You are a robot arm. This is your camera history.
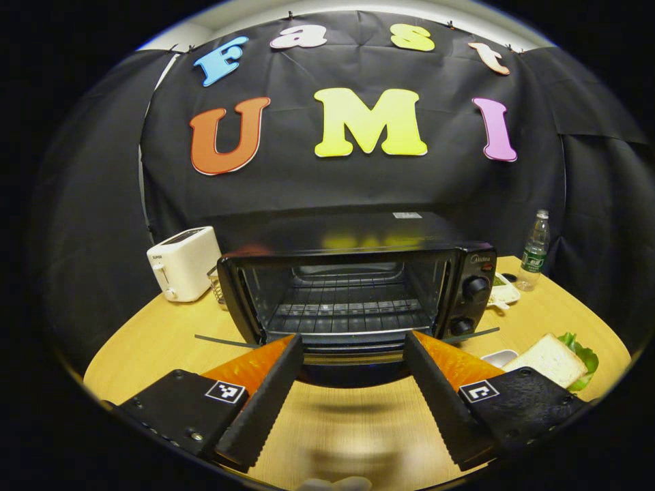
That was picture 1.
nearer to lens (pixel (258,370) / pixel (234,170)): pixel (258,370)
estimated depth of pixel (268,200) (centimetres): 57.0
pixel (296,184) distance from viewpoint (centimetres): 55.5
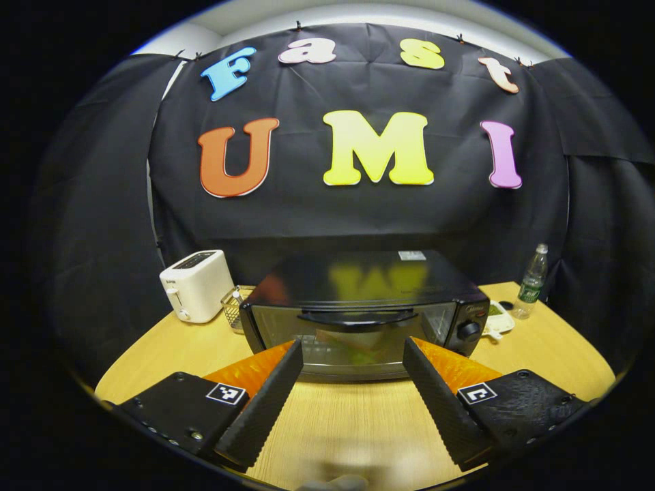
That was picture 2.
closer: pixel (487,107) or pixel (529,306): pixel (529,306)
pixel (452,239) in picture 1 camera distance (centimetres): 21.0
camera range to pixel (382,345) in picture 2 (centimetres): 24.3
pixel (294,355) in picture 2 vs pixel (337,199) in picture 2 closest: pixel (294,355) in picture 2
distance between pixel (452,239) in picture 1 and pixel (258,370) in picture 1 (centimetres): 22.5
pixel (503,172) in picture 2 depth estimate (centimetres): 48.8
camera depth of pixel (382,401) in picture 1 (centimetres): 18.9
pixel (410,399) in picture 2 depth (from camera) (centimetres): 23.0
